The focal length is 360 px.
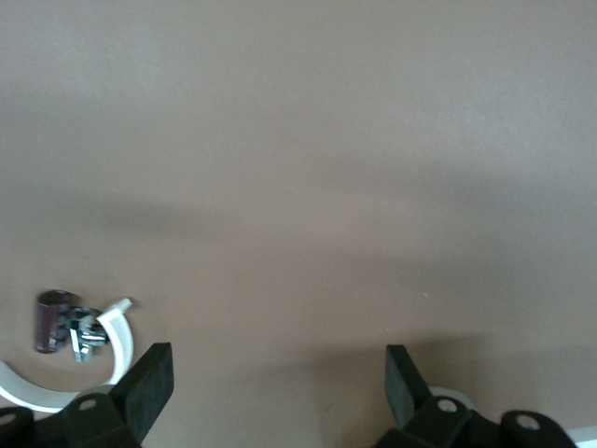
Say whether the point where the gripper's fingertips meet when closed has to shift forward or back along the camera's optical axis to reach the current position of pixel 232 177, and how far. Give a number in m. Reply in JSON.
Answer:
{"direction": "forward", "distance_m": 0.189}

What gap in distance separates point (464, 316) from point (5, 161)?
50.2cm

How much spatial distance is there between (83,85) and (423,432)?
1.221 ft

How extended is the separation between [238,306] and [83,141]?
224 mm

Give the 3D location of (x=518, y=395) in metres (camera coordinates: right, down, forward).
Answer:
(0.272, 0.210, 0.450)

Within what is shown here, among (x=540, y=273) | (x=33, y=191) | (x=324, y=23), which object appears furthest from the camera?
(x=540, y=273)

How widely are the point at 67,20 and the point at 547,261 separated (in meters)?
0.525

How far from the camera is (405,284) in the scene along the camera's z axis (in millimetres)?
396

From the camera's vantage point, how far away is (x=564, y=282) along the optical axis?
40.4 centimetres

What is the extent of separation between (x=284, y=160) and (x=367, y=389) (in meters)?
0.293

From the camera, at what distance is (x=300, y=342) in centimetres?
41.4

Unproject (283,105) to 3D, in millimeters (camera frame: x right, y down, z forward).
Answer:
(-17, -114, 335)

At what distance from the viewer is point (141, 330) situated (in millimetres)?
401

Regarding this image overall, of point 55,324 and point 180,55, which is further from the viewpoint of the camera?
point 55,324

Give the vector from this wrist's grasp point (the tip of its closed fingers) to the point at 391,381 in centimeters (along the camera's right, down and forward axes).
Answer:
(4.6, -0.1, -2.0)

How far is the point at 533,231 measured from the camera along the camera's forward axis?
0.384 m

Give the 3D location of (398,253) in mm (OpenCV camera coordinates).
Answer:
(104, 27, 385)

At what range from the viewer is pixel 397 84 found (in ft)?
1.092

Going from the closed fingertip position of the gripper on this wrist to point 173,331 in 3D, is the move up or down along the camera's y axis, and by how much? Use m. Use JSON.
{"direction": "down", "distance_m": 0.054}

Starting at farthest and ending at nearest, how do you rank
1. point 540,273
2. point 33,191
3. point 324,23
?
point 540,273, point 33,191, point 324,23

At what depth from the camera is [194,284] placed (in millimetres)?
387

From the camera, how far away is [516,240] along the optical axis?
386 mm

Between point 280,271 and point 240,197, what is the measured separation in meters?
0.089

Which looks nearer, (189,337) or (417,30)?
(417,30)

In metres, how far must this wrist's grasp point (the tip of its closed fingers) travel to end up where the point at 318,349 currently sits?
0.267

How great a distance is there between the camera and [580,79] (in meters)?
0.338
